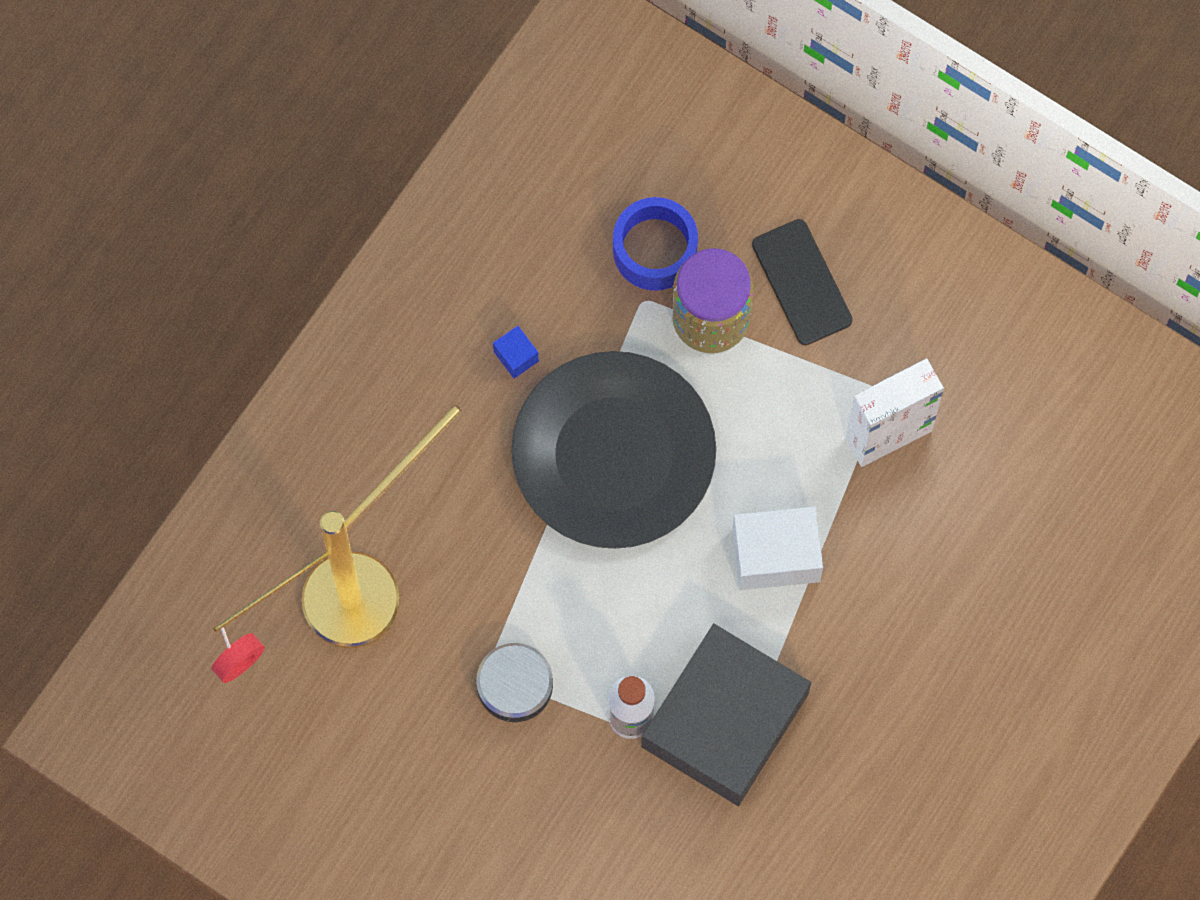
how about the can near (514, 682), is it farther than 9 m from the camera
Answer:
no
Find the real distance, not the image one, between the surface at (449, 378) and the can near (514, 682). (in meters)
Answer:
0.37
Not the pixel distance, the real one: how far is the phone near (802, 282) from the box near (725, 714) (meters)?
Answer:
0.53
Could you estimate how far the surface at (477, 122) is from the camera (meters)?
Answer:
5.06
From the camera, how far is the box near (725, 714) (meters)?
Answer:
4.81
